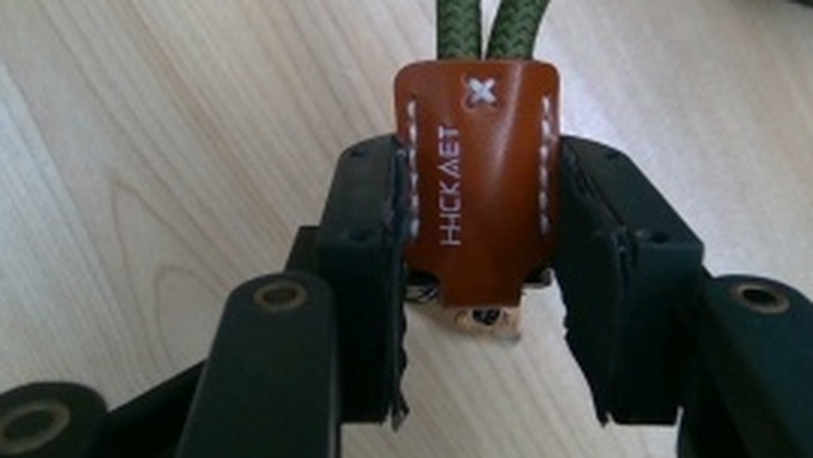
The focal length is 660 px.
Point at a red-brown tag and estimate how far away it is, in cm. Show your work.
Position in the image: (474, 106)
Opposite edges: (477, 61), (477, 305)
Span in the image = 305 - 61 = 244 px
Actual span ≈ 3.6 cm
Depth = focal length × actual span / span in the image = 660 × 3.6 / 244 = 9.7 cm
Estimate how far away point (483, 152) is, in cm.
9.4
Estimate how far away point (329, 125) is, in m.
0.190
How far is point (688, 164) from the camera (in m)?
0.193
